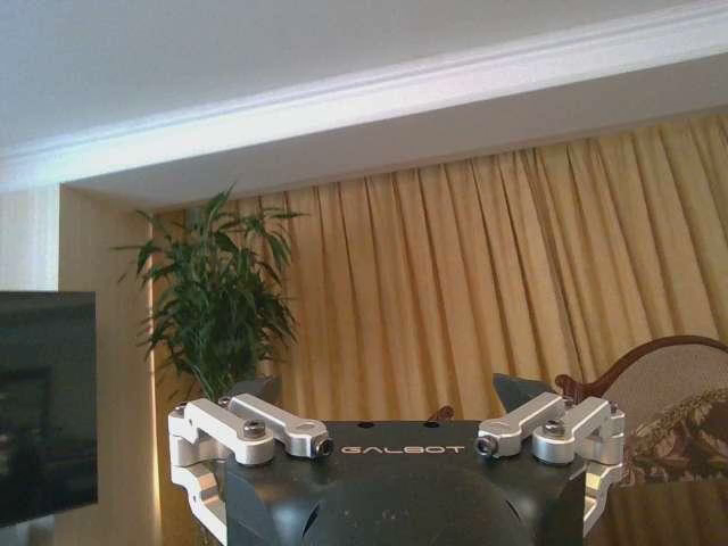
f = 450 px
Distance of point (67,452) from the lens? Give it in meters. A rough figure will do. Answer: approximately 1.9 m
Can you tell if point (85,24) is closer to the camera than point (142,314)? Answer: yes
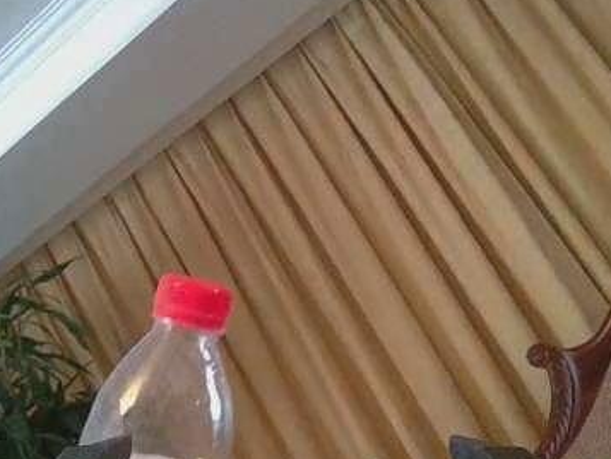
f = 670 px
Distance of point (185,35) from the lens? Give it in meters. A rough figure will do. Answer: approximately 2.1 m
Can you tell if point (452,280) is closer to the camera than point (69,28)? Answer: no
